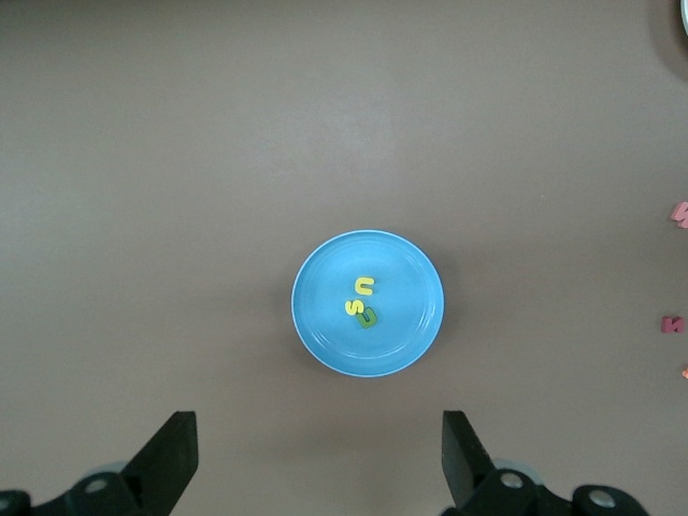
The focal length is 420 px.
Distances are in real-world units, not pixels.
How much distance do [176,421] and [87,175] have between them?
52.2cm

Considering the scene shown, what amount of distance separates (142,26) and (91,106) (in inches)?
4.72

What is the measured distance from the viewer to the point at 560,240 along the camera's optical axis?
545mm

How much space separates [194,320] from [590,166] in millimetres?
562

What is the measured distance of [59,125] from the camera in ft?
1.746

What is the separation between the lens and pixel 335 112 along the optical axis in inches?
20.66

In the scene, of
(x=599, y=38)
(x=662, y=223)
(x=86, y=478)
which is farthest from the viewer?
(x=662, y=223)

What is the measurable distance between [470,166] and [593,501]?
483mm

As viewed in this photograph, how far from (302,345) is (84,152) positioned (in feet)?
1.255

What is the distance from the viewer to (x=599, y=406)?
58.0 centimetres

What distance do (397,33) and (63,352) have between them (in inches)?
24.33

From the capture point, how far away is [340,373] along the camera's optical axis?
1.895 feet

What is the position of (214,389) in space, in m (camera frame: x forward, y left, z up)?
(0.585, 0.187, -0.179)

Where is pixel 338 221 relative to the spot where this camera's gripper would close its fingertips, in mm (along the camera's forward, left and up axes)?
(382, 2, 115)

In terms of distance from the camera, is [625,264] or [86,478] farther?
[625,264]

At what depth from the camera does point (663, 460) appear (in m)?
0.591

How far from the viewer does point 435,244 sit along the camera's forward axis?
549 millimetres

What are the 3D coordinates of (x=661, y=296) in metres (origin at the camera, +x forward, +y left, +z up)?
(0.555, -0.423, -0.045)

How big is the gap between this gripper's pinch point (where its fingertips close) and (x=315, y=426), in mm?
461

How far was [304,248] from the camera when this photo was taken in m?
0.552

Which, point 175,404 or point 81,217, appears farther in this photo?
point 175,404

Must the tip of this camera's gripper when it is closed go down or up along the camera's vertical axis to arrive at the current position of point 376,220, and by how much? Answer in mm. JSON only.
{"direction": "up", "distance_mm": 117}

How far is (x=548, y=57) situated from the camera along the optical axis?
51.1cm

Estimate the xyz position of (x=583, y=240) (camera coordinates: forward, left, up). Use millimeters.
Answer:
(544, -310, 30)

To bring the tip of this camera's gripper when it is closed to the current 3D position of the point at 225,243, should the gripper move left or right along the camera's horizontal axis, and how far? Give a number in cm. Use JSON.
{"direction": "left", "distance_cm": 15.2}

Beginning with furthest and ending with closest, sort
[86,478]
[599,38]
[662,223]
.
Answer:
1. [662,223]
2. [599,38]
3. [86,478]
